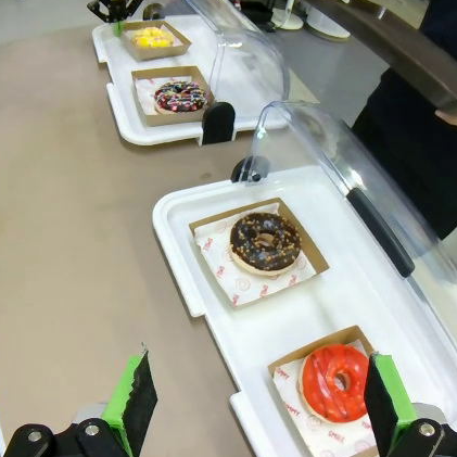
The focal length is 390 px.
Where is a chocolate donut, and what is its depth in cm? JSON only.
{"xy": [266, 241], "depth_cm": 50.6}
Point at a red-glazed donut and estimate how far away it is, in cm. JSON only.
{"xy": [339, 363], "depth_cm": 42.4}
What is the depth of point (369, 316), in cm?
50.7
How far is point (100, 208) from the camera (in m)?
0.519
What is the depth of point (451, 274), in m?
0.347
